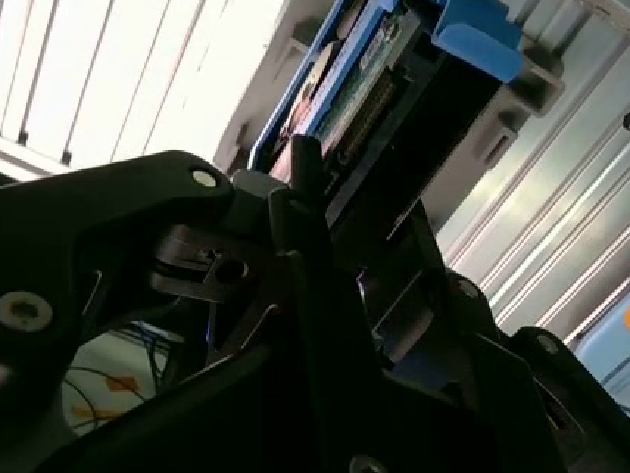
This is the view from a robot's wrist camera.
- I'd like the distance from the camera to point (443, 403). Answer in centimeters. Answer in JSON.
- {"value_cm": 9.0}
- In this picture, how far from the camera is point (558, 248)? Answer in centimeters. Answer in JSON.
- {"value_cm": 53.9}
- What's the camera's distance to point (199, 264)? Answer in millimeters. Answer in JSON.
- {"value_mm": 108}
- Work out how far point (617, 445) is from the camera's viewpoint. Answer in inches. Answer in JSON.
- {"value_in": 3.9}
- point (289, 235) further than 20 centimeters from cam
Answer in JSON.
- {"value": false}
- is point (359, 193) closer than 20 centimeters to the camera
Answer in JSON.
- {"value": true}
